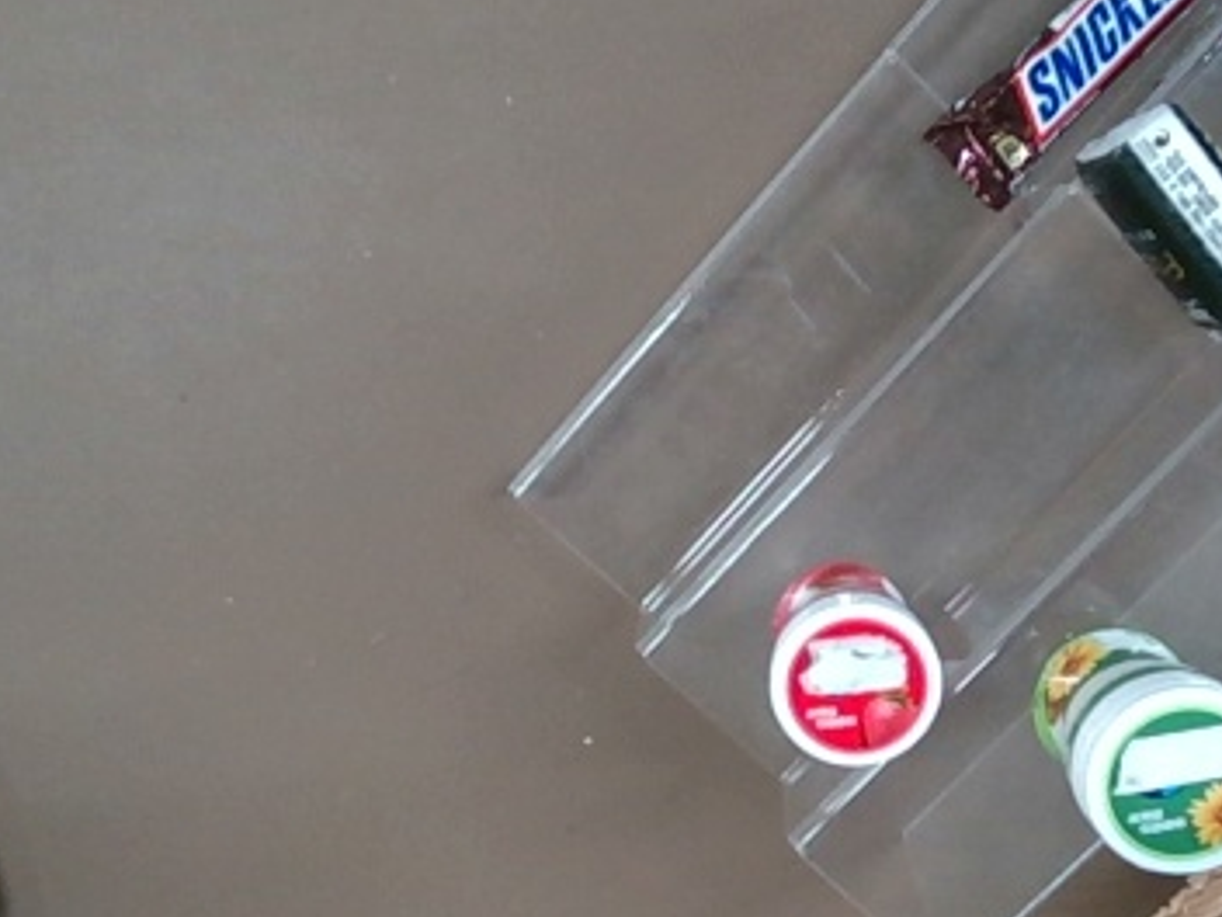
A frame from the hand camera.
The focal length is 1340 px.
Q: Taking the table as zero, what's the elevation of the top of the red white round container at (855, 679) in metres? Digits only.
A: 0.173
